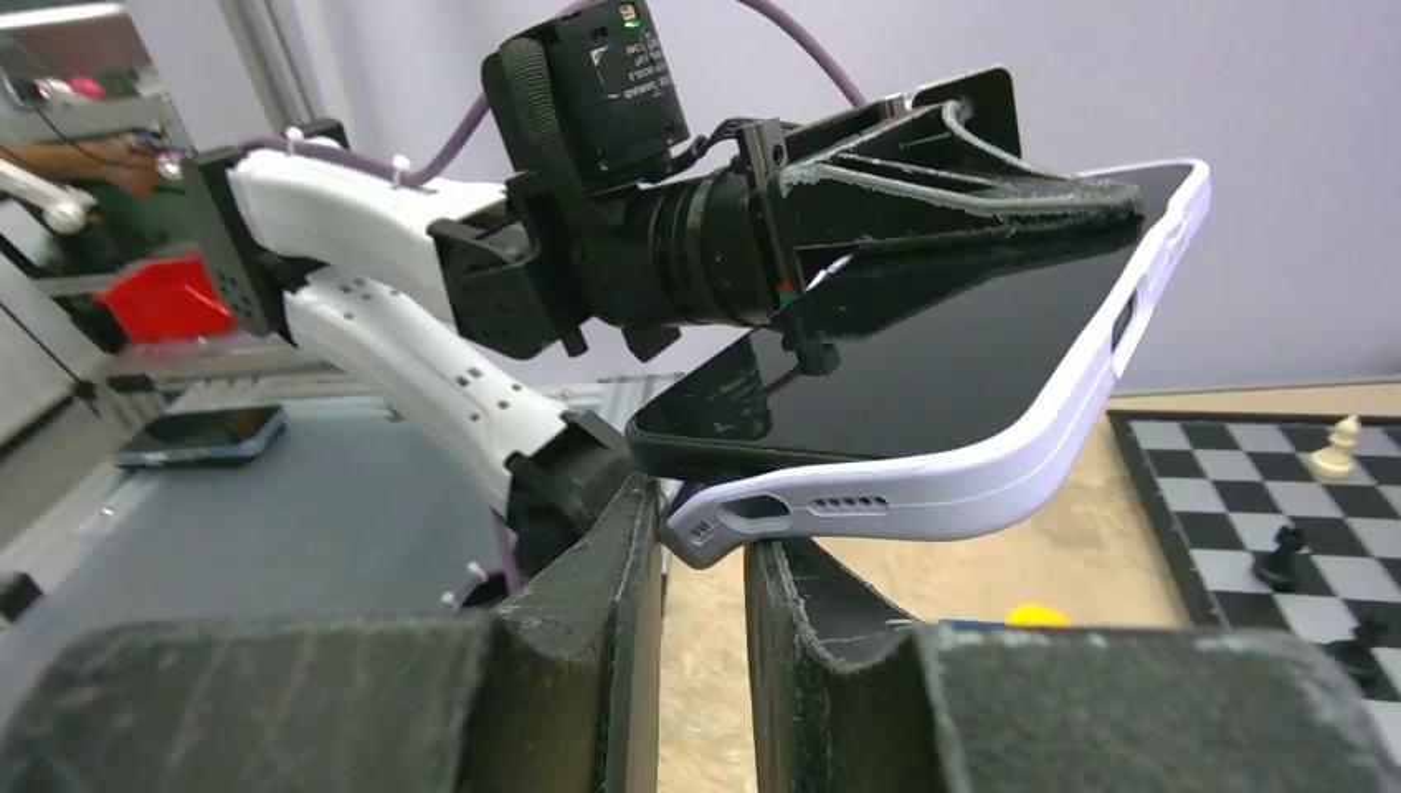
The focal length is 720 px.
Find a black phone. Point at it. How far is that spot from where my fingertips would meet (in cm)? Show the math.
Where the fingertips would meet: at (704, 533), depth ≈ 14.8 cm
Black phone: at (897, 367), depth ≈ 11.7 cm
Forward = object depth - fingertip depth = 11.7 - 14.8 = -3.1 cm
Right of the fingertips ≈ 3.2 cm
Down from the fingertips ≈ -3.2 cm
Total distance = √(forward² + right² + down²) = √((-3.1)² + 3.2² + (-3.2)²) = 5.5 cm
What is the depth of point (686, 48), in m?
0.561
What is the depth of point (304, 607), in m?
0.530
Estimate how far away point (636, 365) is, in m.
0.745
